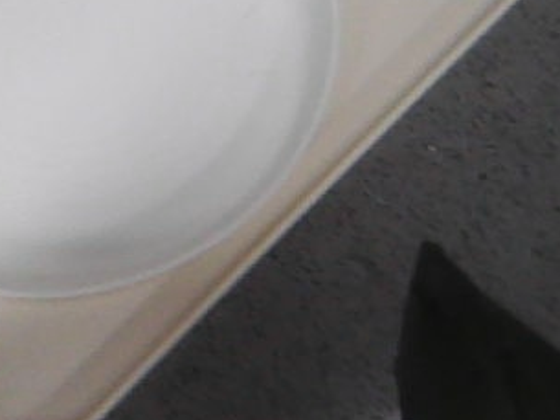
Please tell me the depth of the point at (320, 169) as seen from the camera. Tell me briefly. About 30.3 cm.
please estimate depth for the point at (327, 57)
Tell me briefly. Maybe 30.0 cm.
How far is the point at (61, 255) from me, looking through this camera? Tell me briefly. Looks like 29.0 cm.
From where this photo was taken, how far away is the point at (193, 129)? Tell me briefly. Roughly 30.5 cm.
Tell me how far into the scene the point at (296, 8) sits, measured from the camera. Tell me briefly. Depth: 31.1 cm.
